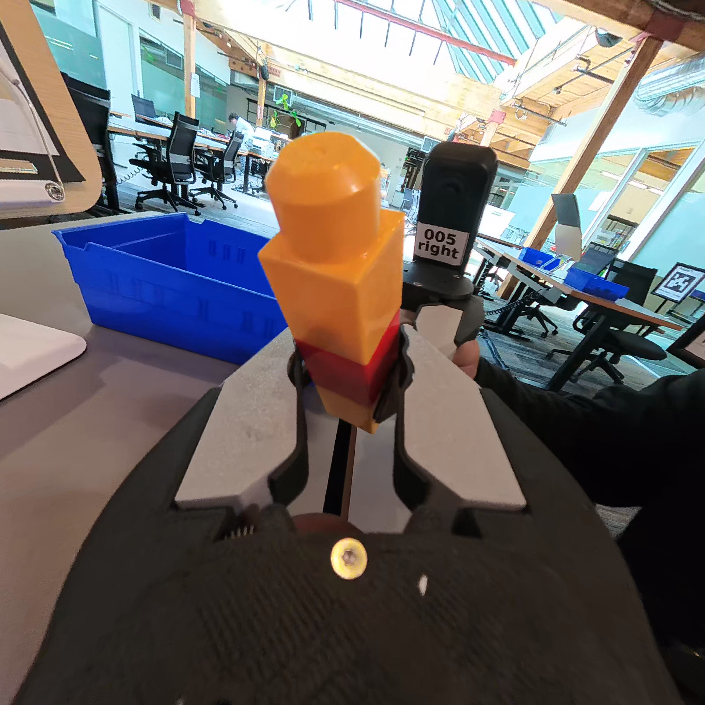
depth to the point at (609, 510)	1.40 m
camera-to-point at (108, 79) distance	4.85 m
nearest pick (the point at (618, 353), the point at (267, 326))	the point at (267, 326)
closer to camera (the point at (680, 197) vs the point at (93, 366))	the point at (93, 366)
